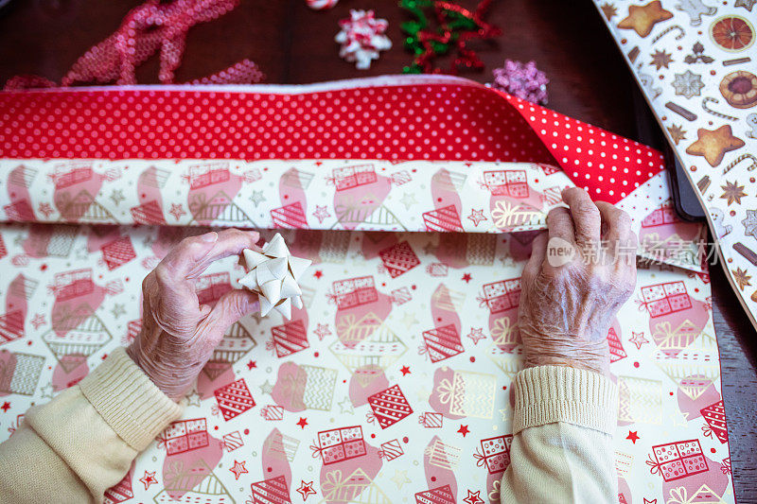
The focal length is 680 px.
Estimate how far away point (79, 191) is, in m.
0.630
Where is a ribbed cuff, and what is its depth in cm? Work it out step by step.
Position in the image: (564, 398)
Endpoints: (515, 394), (617, 403)
Size in the image = √((617 - 515)² + (403 - 394)²) = 102 px
True size ≈ 8.3 cm
Distance from the camera = focal length × true size / size in the image = 680 × 8.3 / 102 = 55.3 cm
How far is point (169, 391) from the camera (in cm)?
58.6
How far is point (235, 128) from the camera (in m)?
0.653
